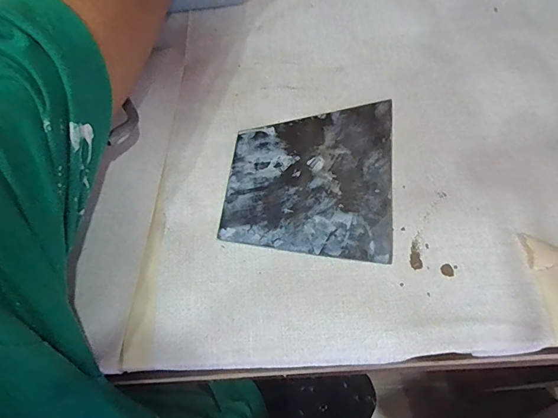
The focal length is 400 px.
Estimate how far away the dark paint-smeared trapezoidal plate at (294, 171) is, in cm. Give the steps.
Endpoints: (227, 184), (392, 183)
Real size: about 10.1 cm
Size in pixels = sqrt((392 - 227)^2 + (184 - 183)^2) = 165 px
Depth = focal length * real size / size in pixels = 400 * 10.1 / 165 = 24.5 cm
